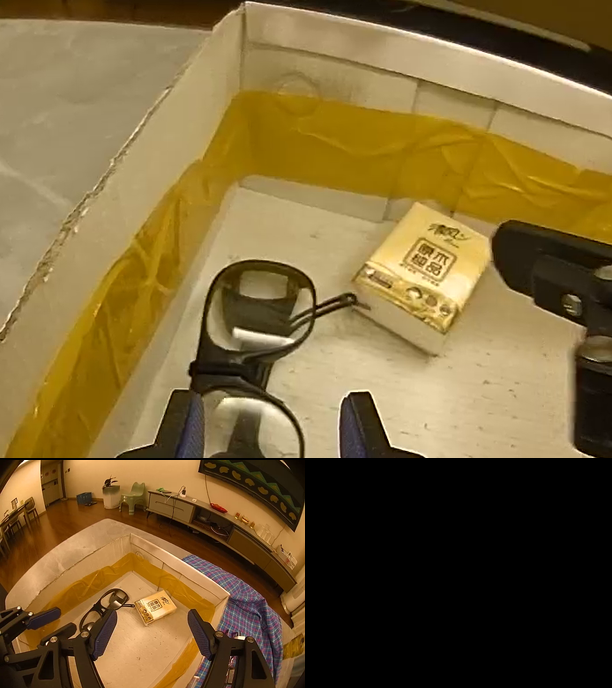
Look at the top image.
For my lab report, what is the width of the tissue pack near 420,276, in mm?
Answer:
55 millimeters.
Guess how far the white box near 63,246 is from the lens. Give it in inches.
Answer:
5.5 inches.
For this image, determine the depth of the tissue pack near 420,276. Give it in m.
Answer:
0.264 meters.
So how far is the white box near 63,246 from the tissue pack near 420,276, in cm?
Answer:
18.1 centimeters.
